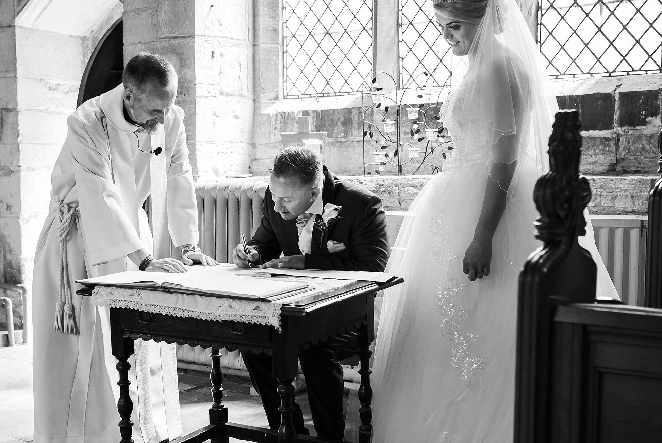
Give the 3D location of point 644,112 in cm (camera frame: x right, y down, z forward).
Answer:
(176, -61, 392)

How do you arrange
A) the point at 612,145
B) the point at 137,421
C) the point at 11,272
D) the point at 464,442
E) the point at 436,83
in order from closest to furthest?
1. the point at 464,442
2. the point at 137,421
3. the point at 612,145
4. the point at 436,83
5. the point at 11,272

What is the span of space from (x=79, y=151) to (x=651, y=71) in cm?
314

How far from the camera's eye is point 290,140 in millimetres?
4831

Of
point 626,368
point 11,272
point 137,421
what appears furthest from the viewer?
point 11,272

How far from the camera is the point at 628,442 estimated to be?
1.19m

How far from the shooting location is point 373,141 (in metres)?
4.82

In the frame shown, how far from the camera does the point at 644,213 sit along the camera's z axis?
3.76 meters

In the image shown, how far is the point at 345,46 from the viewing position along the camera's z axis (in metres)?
5.10

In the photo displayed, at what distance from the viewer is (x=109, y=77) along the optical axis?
6070 millimetres

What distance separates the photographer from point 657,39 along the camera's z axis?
13.2 ft

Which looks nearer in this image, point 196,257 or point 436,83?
point 196,257

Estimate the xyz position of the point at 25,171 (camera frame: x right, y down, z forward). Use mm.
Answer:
(-2433, -398, 5687)

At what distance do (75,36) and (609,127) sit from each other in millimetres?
4413

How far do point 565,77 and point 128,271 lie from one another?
2.86 metres

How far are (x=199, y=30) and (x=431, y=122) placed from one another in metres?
1.68

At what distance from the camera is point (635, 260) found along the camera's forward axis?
11.6ft

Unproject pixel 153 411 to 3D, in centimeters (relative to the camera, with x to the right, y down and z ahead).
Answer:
(-80, 86, 322)

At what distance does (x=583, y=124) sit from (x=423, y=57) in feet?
4.07

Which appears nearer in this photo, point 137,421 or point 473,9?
point 473,9

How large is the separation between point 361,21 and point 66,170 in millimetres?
2639

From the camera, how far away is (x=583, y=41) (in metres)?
4.22

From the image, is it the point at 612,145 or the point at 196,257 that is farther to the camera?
the point at 612,145
